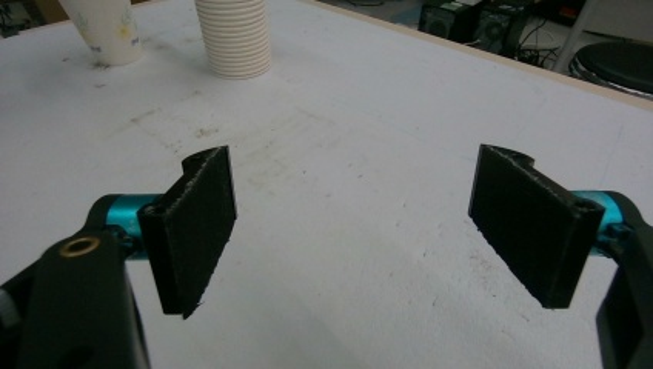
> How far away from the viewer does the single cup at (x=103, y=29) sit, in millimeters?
370 millimeters.
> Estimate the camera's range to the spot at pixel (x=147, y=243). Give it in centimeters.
About 7.3 centimeters.
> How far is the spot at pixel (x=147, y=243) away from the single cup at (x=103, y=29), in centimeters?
Roughly 40.7 centimeters in a straight line.
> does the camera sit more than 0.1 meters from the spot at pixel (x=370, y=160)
Yes
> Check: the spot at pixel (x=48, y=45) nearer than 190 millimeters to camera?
No
